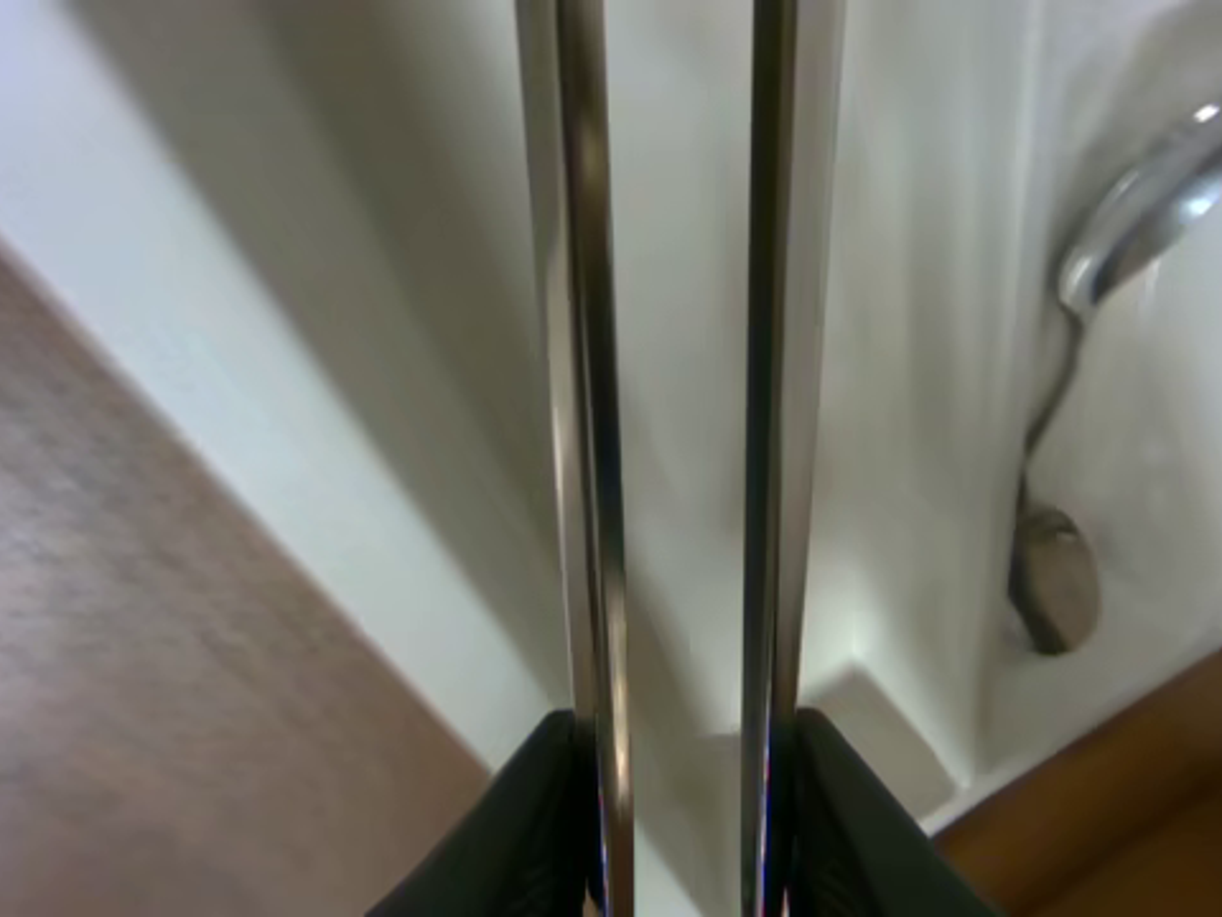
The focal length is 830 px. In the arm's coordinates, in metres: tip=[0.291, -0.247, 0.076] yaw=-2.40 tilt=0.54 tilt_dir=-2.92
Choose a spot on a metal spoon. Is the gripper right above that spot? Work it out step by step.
Metal spoon: at (1167, 189)
Spot straight below the gripper: (480, 382)
Offset right in the image ~ 0.155 m
Offset up in the image ~ 0.014 m
Image right, in the arm's axes = (cos(yaw), sin(yaw)) = (cos(-2.40), sin(-2.40)) = (-0.737, -0.675)
Image up, in the arm's axes = (-sin(yaw), cos(yaw)) = (0.675, -0.737)
Move = offset right * image right + offset up * image up = 0.155 * (-0.737, -0.675) + 0.014 * (0.675, -0.737) = (-0.105, -0.115) m
Target = tip + move = (0.291, -0.247) + (-0.105, -0.115) = (0.186, -0.362) m
Length of the move = sqrt((-0.105)**2 + (-0.115)**2) = 0.156 m
Lined up (within 0.02 m)? 0.156 >= 0.02, so no
